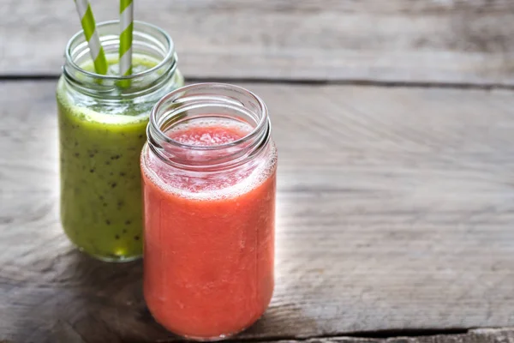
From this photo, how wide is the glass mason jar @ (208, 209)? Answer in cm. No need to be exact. 7
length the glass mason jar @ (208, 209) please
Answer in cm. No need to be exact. 14
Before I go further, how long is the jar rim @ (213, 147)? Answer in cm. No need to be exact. 6
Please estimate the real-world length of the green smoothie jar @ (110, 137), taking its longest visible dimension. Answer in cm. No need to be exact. 14
